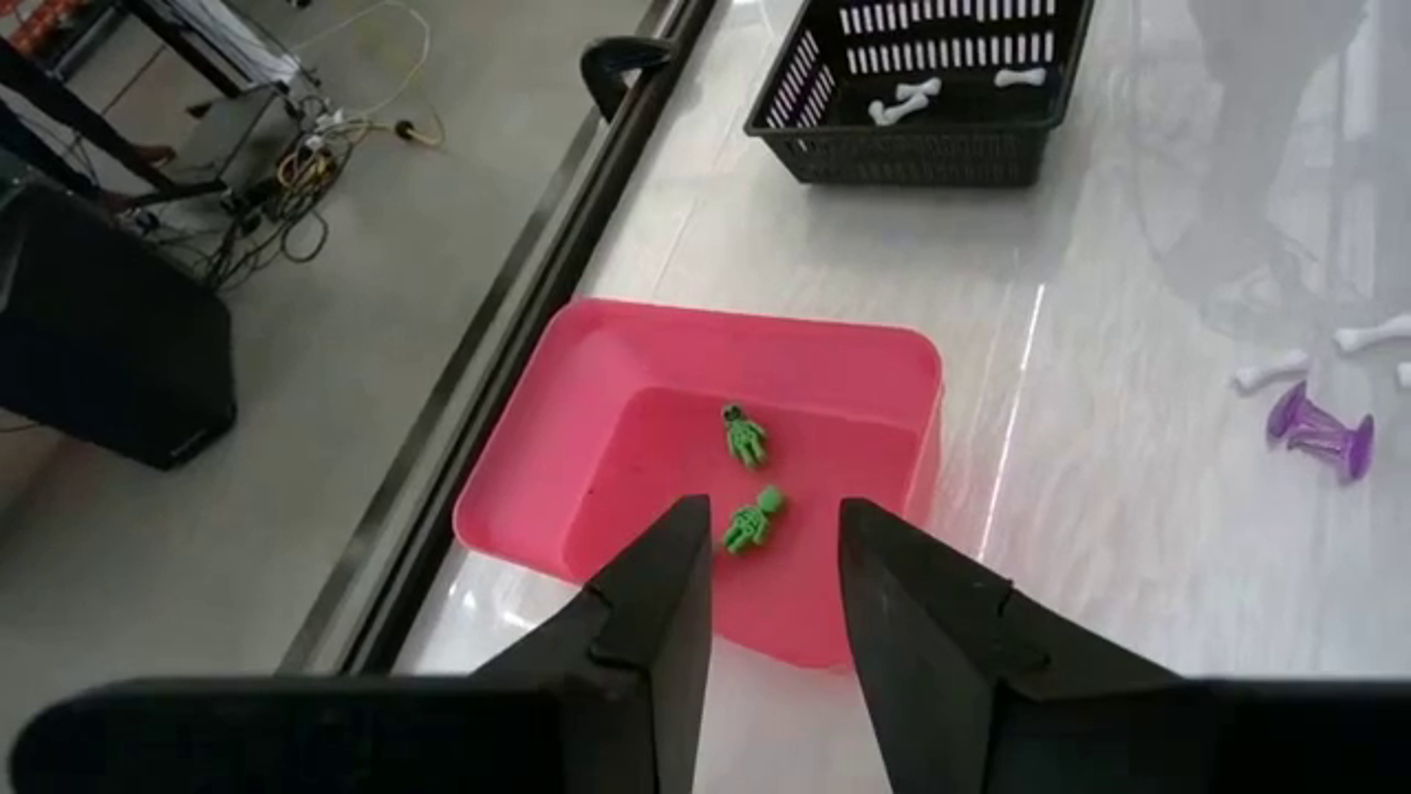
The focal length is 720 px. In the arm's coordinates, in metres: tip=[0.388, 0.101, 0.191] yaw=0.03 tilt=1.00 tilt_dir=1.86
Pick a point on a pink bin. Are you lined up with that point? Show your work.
Pink bin: pixel (572, 477)
Going straight down, the gripper lands at: (935, 736)
Error right in the image ≈ -0.154 m
Error up in the image ≈ 0.127 m
Image right, in the arm's axes = (cos(yaw), sin(yaw)) = (cos(0.03), sin(0.03)) = (1.000, 0.030)
Image up, in the arm's axes = (-sin(yaw), cos(yaw)) = (-0.030, 1.000)
Move = error right * image right + error up * image up = -0.154 * (1.000, 0.030) + 0.127 * (-0.030, 1.000) = (-0.158, 0.122) m
Target = tip + move = (0.388, 0.101) + (-0.158, 0.122) = (0.230, 0.223) m
Distance to move = sqrt((-0.158)^2 + 0.122^2) = 0.200 m
Lined up (within 0.02 m)? 0.200 >= 0.02, so no
